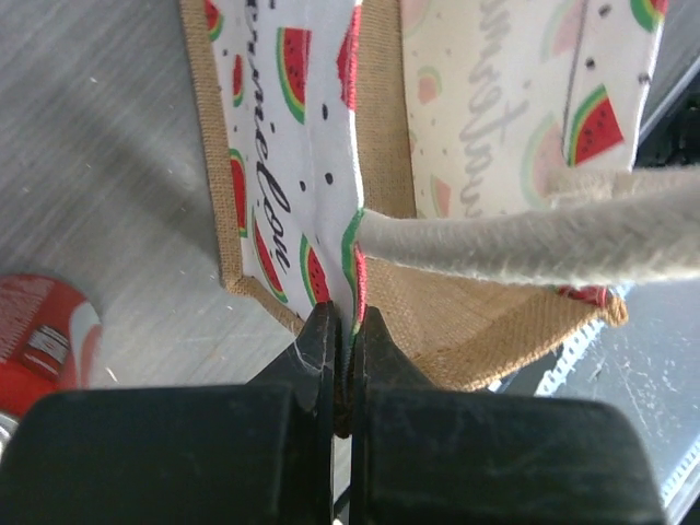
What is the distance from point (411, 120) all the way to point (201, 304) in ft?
0.546

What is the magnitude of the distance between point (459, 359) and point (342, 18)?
0.125 m

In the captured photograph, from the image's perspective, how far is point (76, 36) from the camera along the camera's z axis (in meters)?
0.195

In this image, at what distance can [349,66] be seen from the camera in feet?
0.313

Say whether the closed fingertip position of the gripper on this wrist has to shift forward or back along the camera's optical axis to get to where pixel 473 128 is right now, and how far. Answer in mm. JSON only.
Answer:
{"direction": "forward", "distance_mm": 66}

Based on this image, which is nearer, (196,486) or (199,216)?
(196,486)

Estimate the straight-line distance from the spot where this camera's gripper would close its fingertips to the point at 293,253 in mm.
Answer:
28

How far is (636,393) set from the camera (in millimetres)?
489

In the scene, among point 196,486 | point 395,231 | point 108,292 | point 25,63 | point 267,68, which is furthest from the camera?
point 108,292

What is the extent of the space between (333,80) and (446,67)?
145mm

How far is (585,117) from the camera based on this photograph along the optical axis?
169mm

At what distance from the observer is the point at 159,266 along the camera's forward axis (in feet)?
0.774

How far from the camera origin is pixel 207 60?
21.7 centimetres

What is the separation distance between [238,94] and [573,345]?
15.17 inches

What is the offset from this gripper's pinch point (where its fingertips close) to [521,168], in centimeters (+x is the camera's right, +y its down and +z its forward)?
(8.1, -6.1, 4.7)

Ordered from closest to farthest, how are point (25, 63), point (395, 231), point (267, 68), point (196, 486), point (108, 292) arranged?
point (196, 486), point (395, 231), point (267, 68), point (25, 63), point (108, 292)

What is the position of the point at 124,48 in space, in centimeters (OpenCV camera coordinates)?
(-10.9, -10.4, 20.4)

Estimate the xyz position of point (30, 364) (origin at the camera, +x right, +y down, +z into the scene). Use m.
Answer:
(-0.104, 0.033, 0.138)

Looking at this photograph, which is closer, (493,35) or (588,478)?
(588,478)

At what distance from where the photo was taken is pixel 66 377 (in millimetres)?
149

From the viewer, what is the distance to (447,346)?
179 mm

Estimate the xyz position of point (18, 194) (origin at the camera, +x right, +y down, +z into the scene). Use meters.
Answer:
(-0.157, -0.033, 0.200)

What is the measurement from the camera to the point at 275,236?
0.168 metres

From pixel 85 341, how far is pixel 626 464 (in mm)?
204

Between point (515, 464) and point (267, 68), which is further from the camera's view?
point (267, 68)

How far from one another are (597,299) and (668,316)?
42.2 centimetres

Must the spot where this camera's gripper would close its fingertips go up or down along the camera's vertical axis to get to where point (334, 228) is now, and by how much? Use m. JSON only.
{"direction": "up", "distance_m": 0.027}
